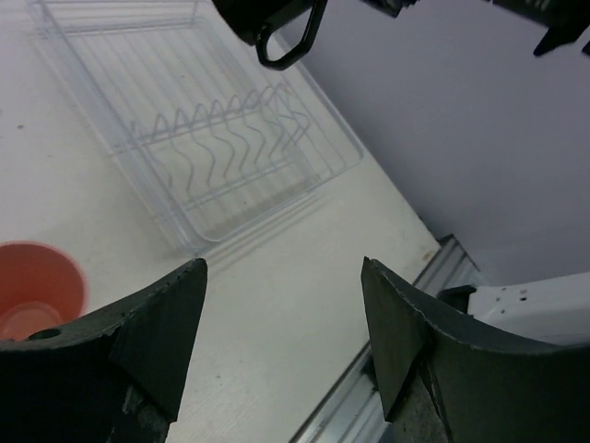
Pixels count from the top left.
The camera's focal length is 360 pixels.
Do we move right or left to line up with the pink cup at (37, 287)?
left
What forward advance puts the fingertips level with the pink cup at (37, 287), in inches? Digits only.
4
